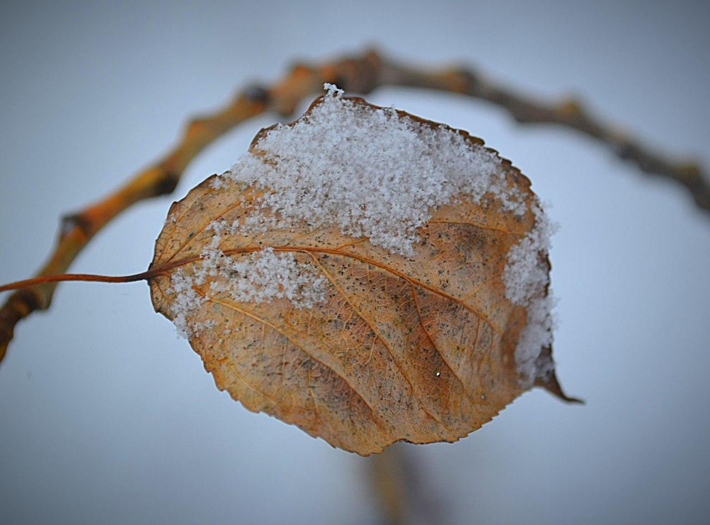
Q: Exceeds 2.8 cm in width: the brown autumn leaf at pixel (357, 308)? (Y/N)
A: Y.
